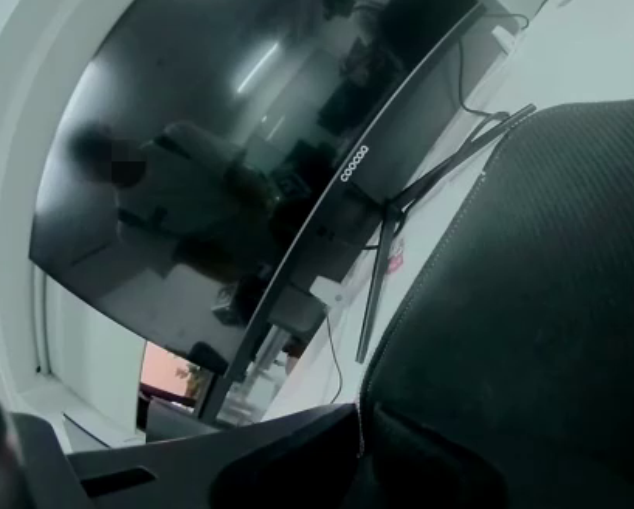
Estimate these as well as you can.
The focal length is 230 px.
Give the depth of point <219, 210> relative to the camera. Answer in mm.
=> Close to 250mm.
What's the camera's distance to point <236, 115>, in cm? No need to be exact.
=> I'd say 23cm.
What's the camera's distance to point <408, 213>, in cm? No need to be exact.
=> Its depth is about 32cm.
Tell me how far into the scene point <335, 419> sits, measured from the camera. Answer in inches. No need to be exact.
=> About 3in from the camera.
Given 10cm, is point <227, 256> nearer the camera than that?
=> no
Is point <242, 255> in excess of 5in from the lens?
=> yes
